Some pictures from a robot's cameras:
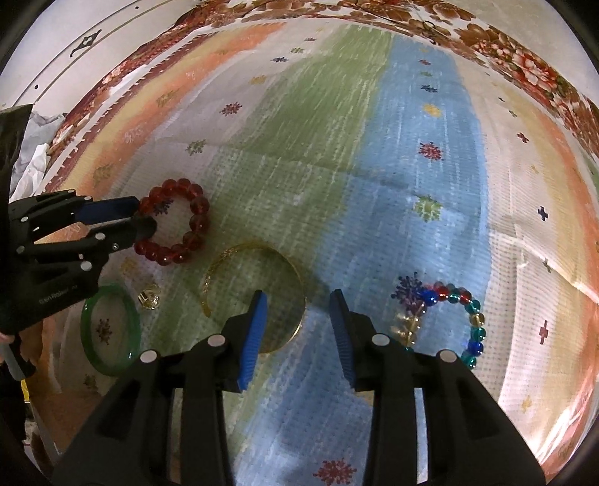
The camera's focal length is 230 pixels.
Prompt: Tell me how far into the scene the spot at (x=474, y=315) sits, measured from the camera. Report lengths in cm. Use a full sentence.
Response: The image puts the spot at (x=474, y=315) at a depth of 11 cm.

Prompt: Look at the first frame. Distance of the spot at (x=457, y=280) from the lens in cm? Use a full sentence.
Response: The camera is separated from the spot at (x=457, y=280) by 12 cm.

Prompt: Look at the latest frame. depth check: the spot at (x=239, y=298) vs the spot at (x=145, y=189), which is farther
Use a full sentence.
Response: As for the spot at (x=239, y=298) and the spot at (x=145, y=189), the farther away is the spot at (x=145, y=189).

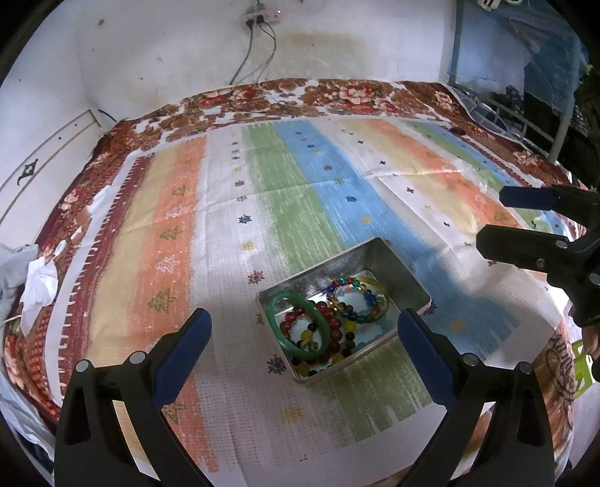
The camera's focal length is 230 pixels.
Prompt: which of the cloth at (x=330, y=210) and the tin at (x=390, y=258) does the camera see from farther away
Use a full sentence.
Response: In terms of distance to the camera, between the cloth at (x=330, y=210) and the tin at (x=390, y=258) the larger belongs to the cloth.

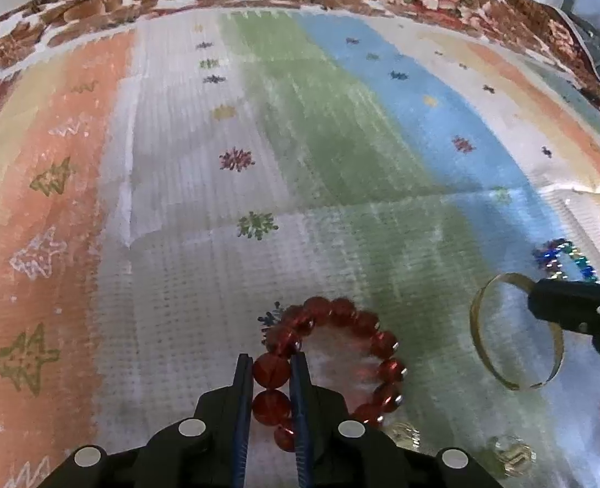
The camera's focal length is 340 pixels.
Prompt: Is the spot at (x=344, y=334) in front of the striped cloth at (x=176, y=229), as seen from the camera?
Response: Yes.

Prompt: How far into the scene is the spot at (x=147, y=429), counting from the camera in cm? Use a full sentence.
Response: Along the camera's viewing axis, the spot at (x=147, y=429) is 11 cm out.

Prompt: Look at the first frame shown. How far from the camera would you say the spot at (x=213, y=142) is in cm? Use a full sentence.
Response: From the lens, the spot at (x=213, y=142) is about 18 cm away.

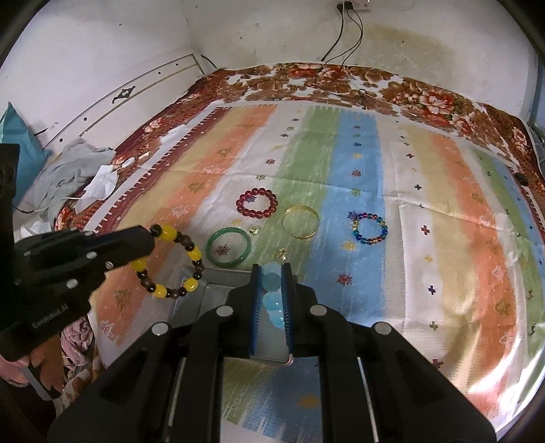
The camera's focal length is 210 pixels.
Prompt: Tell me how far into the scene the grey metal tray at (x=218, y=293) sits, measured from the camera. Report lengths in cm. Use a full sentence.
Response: The image puts the grey metal tray at (x=218, y=293) at a depth of 27 cm.

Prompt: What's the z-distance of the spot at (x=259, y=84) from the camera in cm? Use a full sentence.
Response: From the viewpoint of this photo, the spot at (x=259, y=84) is 84 cm away.

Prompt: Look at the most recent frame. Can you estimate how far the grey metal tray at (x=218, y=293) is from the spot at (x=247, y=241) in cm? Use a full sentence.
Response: The spot at (x=247, y=241) and the grey metal tray at (x=218, y=293) sit about 10 cm from each other.

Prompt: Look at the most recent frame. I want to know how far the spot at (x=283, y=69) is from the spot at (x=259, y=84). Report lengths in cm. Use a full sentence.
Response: A straight line from the spot at (x=283, y=69) to the spot at (x=259, y=84) would be 21 cm long.

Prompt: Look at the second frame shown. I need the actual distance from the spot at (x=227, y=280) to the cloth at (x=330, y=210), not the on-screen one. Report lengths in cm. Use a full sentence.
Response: Between the spot at (x=227, y=280) and the cloth at (x=330, y=210), the distance is 20 cm.

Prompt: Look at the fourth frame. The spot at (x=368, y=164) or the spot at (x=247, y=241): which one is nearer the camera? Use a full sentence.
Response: Measured from the camera, the closer of the spot at (x=368, y=164) and the spot at (x=247, y=241) is the spot at (x=247, y=241).

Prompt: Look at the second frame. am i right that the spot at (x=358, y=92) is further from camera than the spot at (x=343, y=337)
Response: Yes.

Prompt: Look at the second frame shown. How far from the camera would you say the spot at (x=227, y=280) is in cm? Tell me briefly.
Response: The depth of the spot at (x=227, y=280) is 29 cm.

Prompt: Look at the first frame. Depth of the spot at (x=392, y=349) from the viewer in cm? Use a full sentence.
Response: The camera is separated from the spot at (x=392, y=349) by 7 cm.

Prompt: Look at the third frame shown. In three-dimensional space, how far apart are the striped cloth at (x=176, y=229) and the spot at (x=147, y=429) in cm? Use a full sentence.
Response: distance from the striped cloth at (x=176, y=229) to the spot at (x=147, y=429) is roughly 11 cm

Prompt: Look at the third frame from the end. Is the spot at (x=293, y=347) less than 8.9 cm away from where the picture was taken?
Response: No.

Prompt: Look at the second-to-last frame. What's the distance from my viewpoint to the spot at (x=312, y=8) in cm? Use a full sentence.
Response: The distance between the lens and the spot at (x=312, y=8) is 48 cm.

